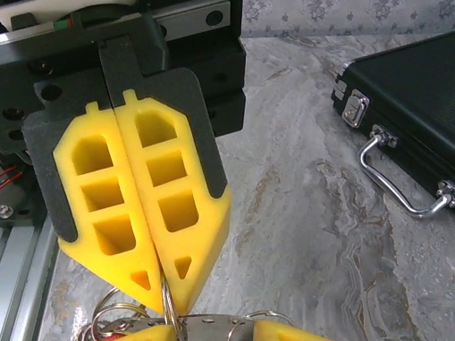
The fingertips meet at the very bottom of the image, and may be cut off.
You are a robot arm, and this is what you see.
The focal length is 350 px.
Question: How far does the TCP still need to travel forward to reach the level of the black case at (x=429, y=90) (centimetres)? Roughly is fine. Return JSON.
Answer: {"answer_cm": 32}

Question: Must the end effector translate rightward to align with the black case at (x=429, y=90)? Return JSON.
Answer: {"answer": true}

